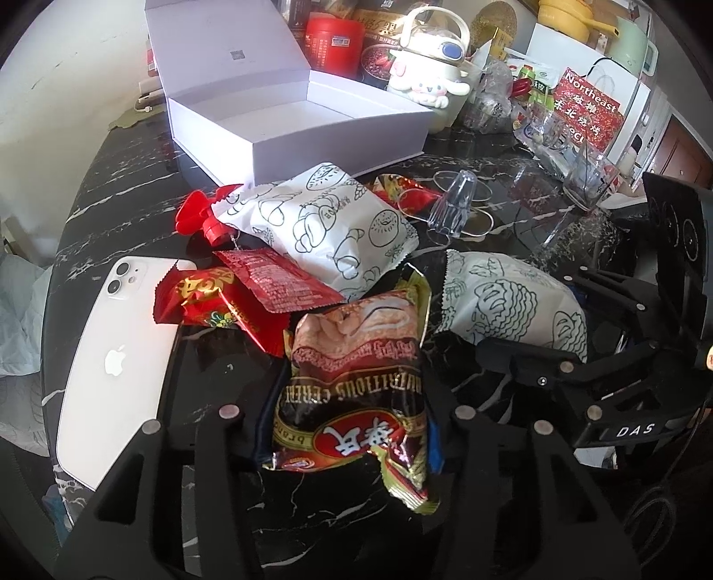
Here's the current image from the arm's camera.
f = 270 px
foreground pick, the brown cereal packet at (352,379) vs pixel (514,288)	brown cereal packet at (352,379)
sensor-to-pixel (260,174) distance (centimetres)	16
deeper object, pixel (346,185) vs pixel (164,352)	pixel (346,185)
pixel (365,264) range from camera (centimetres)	14
